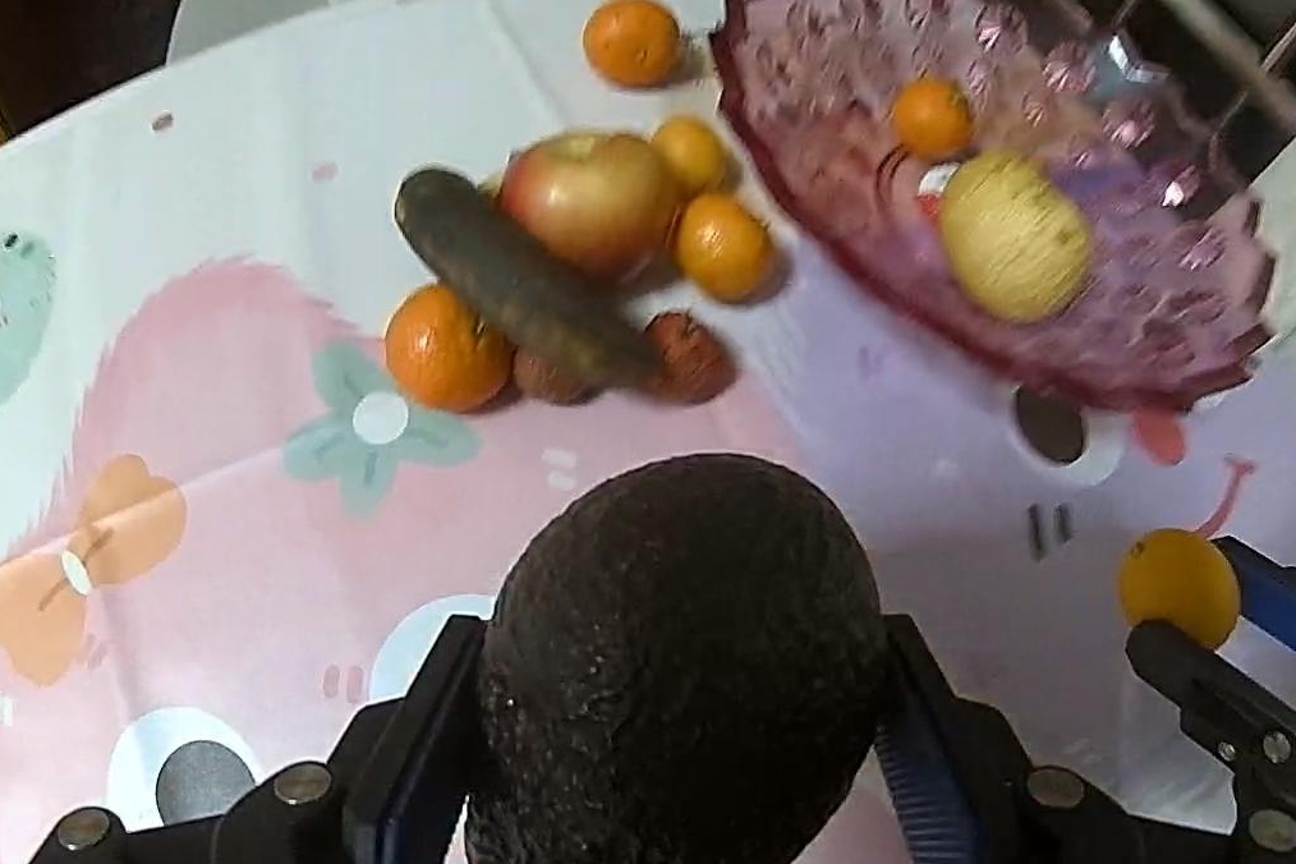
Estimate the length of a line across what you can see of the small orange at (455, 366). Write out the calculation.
Actual size ~ 4.5 cm
Opposite edges: (395, 313), (491, 399)
Apparent size = sqrt((491 - 395)**2 + (399 - 313)**2) = 129 px
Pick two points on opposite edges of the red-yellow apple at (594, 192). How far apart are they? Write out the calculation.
Actual size ~ 6.0 cm
Opposite edges: (537, 144), (662, 249)
Apparent size = sqrt((662 - 537)**2 + (249 - 144)**2) = 163 px
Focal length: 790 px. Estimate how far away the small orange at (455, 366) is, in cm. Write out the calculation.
Distance from the camera = focal length * actual size / apparent size = 790 * 4.5 / 129 = 27.6 cm
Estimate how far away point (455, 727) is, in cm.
9.0
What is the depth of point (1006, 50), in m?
0.364
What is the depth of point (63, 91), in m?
1.033
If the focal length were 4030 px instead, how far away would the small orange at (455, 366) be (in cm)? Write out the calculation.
Distance from the camera = focal length * actual size / apparent size = 4030 * 4.5 / 129 = 140.6 cm
